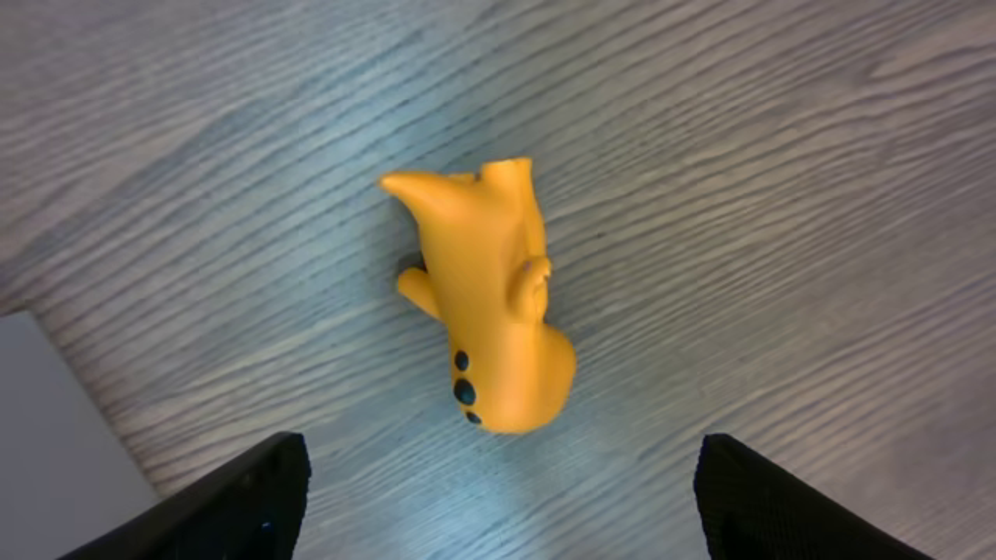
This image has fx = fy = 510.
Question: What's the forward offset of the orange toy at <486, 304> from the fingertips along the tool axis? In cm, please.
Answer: 13.4 cm

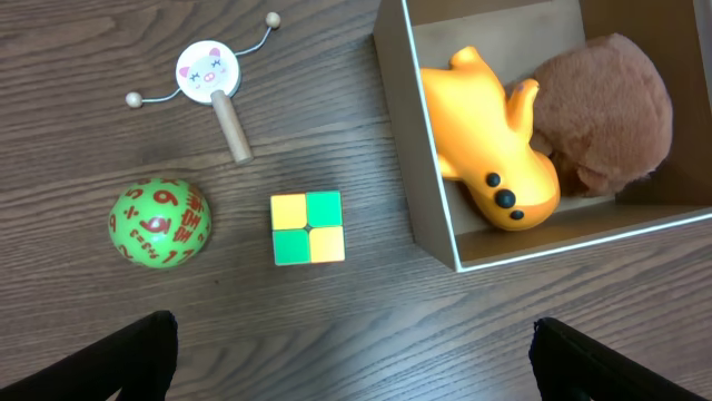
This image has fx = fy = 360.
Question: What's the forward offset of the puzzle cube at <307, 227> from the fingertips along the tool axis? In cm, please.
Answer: 14.9 cm

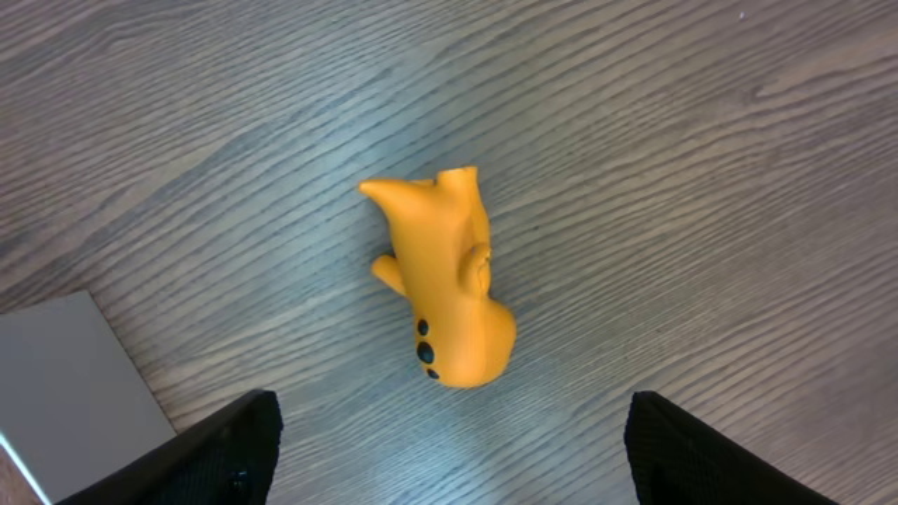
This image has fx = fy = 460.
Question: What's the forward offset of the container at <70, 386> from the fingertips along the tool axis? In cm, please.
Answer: 13.0 cm

